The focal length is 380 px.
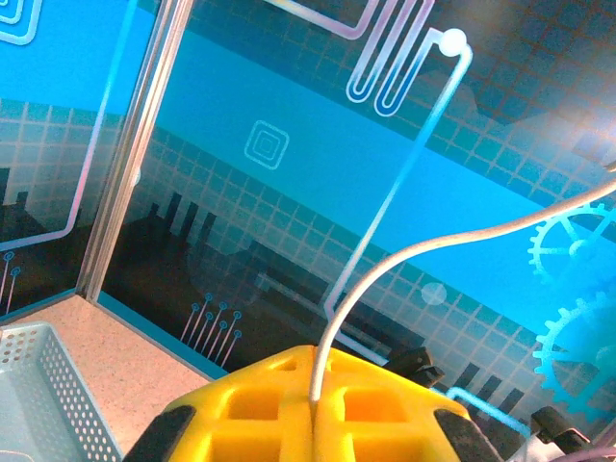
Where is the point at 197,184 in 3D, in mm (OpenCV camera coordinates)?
(-220, -92, 750)

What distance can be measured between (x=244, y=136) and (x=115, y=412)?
0.53 metres

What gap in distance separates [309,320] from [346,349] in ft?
0.30

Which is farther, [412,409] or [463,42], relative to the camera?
[463,42]

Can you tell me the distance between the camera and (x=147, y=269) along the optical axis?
826 mm

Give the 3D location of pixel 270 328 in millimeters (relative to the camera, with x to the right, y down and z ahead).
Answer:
(-76, 202, 772)

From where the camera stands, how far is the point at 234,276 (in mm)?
771

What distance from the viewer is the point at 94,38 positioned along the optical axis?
58.4 centimetres

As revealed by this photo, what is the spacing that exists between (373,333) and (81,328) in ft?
1.89

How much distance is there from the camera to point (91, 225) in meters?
0.79

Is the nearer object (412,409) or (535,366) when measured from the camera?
(412,409)

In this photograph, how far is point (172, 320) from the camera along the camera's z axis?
0.83 metres

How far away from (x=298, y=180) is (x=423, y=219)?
234mm

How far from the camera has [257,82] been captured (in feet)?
2.21

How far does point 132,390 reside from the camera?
0.66m

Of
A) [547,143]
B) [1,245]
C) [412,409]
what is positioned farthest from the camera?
[1,245]

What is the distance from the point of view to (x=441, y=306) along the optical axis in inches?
26.43

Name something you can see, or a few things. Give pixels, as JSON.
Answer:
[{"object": "white cable", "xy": [382, 265]}]
